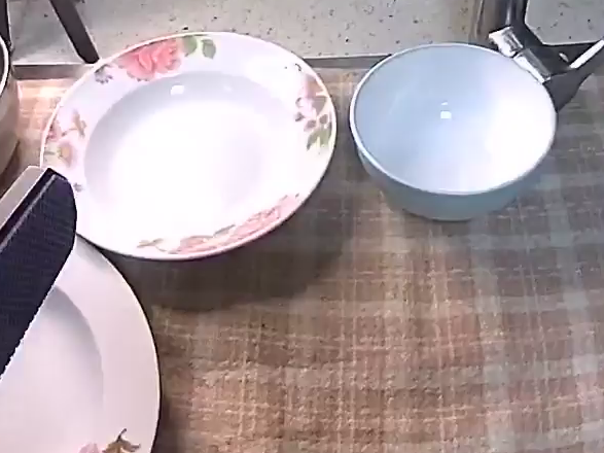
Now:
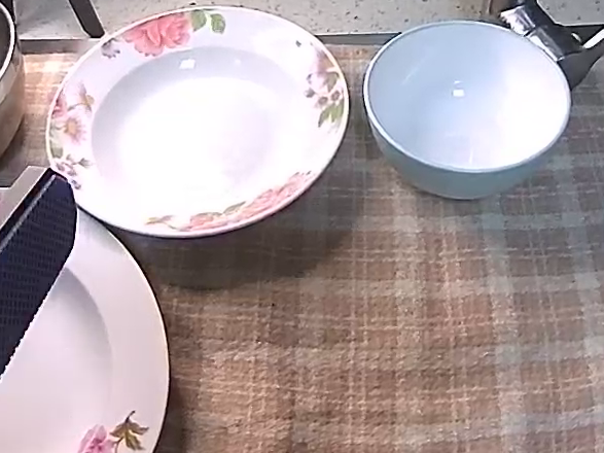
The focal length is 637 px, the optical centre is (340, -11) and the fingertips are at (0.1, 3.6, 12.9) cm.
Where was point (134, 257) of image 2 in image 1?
[126, 280]
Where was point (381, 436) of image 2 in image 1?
out of view
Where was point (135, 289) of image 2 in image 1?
[127, 312]
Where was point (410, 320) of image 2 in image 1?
[399, 341]
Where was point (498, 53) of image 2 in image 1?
[485, 75]
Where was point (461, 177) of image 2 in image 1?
[449, 199]
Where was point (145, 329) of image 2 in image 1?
[137, 351]
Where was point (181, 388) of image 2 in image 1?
[173, 408]
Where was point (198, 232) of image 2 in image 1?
[188, 254]
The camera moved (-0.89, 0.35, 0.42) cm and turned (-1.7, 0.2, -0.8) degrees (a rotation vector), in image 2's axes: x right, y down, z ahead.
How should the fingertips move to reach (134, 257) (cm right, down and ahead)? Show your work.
Match in image 1: (126, 280)
Lens distortion: too large to triangulate
Estimated depth ≈ 31.1 cm
Right of the camera ≈ -11.2 cm
Down from the camera ≈ 14.5 cm
Offset = (right, down, depth) - fingertips = (-11.2, 14.5, 31.1) - (0.1, 3.6, 12.9) = (-11.3, 10.9, 18.2) cm
Would closing now pinch that exact spot? no
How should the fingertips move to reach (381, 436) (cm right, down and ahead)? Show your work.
Match in image 1: out of view, so can't triangulate
Estimated depth ≈ 24.3 cm
Right of the camera ≈ 1.9 cm
Down from the camera ≈ 20.7 cm
Offset = (right, down, depth) - fingertips = (1.9, 20.7, 24.3) - (0.1, 3.6, 12.9) = (1.8, 17.1, 11.4) cm
Would closing now pinch that exact spot? no
